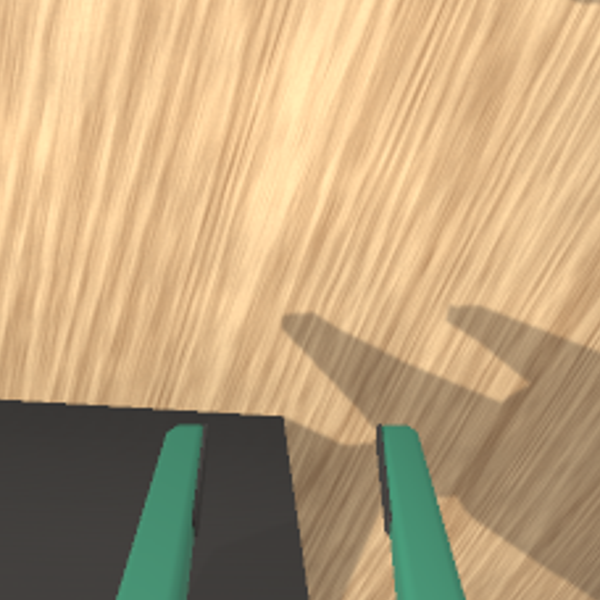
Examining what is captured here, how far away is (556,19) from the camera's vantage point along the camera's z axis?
150 millimetres

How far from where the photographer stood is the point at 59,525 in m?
0.17

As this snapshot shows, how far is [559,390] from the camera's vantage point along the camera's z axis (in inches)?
8.74

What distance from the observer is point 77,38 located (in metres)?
0.14

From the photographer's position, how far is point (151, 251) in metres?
0.17

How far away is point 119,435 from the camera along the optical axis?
196 millimetres

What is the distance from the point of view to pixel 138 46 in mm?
143
